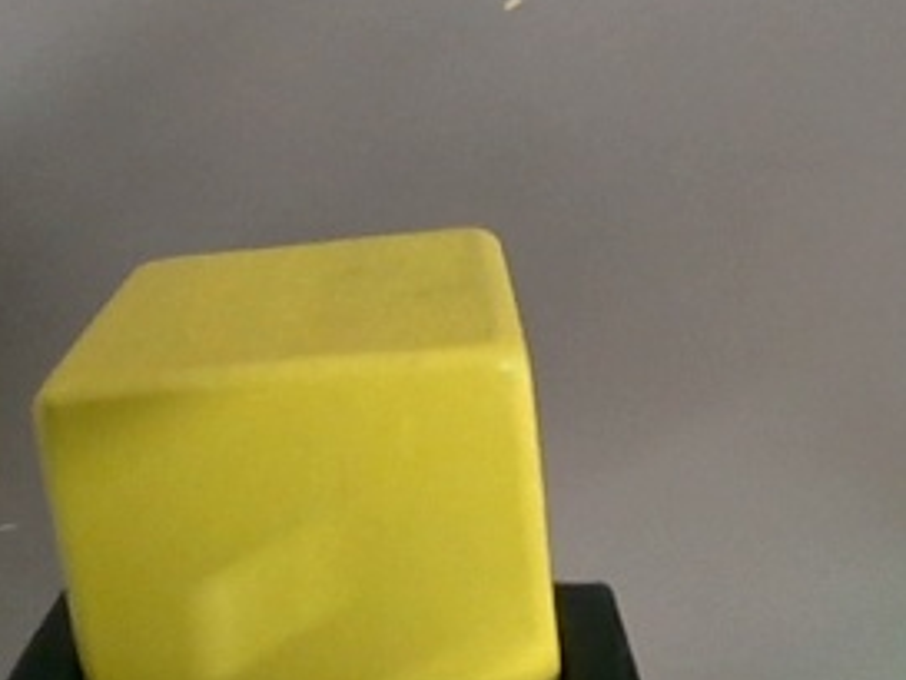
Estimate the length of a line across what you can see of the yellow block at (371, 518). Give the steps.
True size: about 4.7 cm
Edges: (62, 552), (544, 500)
Size in the image = sqrt((544 - 62)^2 + (552 - 500)^2) = 485 px
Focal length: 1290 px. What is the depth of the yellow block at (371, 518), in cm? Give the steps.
Distance = focal length * true size / size in the image = 1290 * 4.7 / 485 = 12.5 cm
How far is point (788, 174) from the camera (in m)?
0.53
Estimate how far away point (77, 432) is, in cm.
12.1
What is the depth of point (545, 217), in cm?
53.1
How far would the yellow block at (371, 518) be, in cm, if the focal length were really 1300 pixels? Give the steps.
Distance = focal length * true size / size in the image = 1300 * 4.7 / 485 = 12.6 cm
